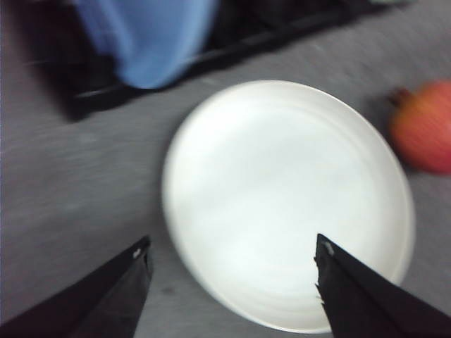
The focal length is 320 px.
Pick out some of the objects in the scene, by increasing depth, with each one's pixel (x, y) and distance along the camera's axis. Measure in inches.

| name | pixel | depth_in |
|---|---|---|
| black dish rack | [84, 81] | 10.2 |
| red pomegranate | [420, 127] | 10.8 |
| white plate | [252, 177] | 11.2 |

